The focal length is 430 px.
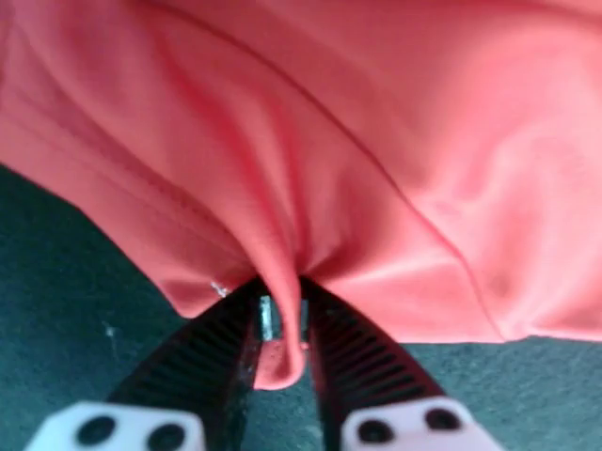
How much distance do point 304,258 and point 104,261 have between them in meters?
0.062

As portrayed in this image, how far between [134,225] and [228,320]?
4.3 cm

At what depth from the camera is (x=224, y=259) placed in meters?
0.130

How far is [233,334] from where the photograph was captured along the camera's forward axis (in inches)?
3.98

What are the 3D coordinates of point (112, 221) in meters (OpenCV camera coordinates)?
(-0.053, 0.000, 0.124)

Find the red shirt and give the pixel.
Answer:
(394, 141)

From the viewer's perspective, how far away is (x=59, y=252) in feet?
0.442

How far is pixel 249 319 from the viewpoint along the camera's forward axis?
0.107 metres

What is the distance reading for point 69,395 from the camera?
0.185m

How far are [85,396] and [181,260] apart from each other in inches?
3.96

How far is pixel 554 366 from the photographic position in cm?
14.3

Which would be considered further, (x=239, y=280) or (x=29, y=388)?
(x=29, y=388)

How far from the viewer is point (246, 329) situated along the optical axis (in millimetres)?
103

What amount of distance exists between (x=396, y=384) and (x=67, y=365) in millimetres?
142

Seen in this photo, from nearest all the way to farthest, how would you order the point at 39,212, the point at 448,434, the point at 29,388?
1. the point at 448,434
2. the point at 39,212
3. the point at 29,388

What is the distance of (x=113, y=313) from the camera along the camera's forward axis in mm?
149

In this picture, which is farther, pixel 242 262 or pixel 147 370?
pixel 242 262

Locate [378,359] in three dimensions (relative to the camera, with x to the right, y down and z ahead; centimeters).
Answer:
(1.8, 3.0, 9.3)
